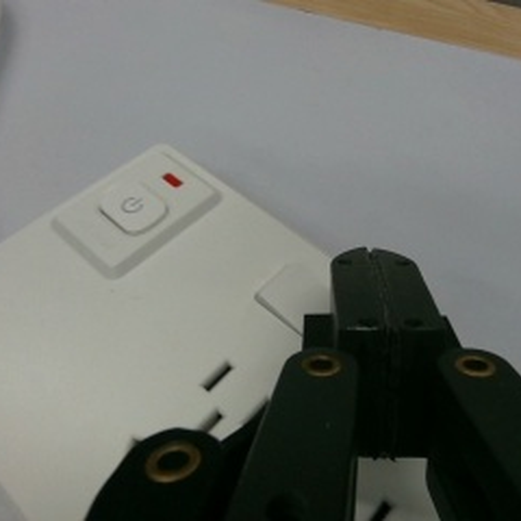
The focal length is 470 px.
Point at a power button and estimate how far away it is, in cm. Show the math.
Position in the image: (133, 209)
Edge pixels: (115, 224), (147, 191)
Apparent span = sqrt((147 - 115)^2 + (224 - 191)^2) = 46 px
Actual span: about 1.2 cm
Distance from the camera = focal length * actual span / apparent span = 470 * 1.2 / 46 = 12.3 cm
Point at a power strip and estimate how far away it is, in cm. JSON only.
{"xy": [109, 333], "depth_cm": 10.8}
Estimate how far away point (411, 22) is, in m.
0.279
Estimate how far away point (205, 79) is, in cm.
20.4
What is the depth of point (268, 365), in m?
0.106
